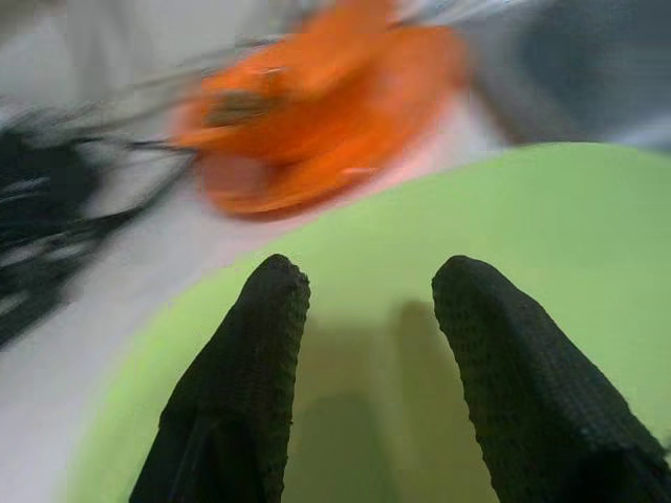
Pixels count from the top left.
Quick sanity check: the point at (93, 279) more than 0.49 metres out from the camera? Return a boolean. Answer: False
